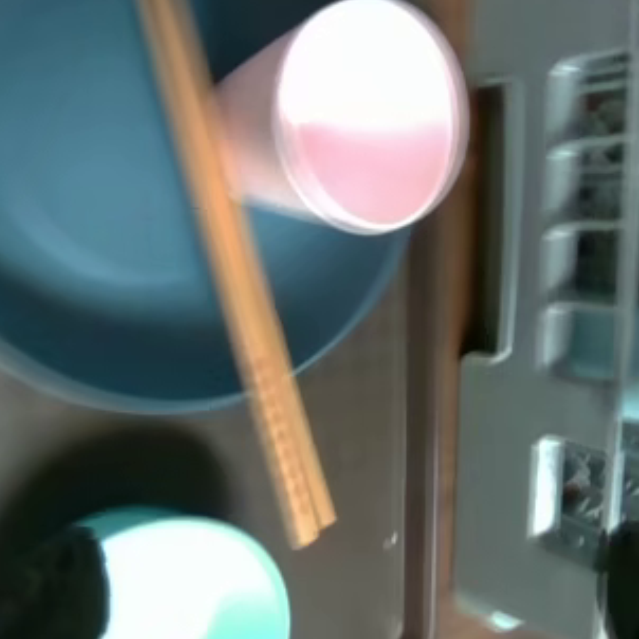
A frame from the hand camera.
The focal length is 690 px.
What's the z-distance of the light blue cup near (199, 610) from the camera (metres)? around 0.307 metres
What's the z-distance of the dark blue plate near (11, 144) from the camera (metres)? around 0.243 metres
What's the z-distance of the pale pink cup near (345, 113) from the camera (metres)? around 0.238 metres
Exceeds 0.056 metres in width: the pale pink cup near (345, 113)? yep
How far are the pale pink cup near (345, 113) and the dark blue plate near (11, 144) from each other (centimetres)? around 11.9 centimetres
